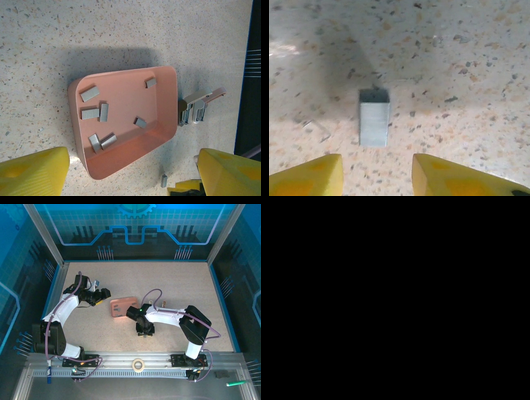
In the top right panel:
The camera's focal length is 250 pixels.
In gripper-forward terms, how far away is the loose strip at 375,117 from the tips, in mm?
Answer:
19 millimeters.
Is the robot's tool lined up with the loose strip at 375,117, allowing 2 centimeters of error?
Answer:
Yes.
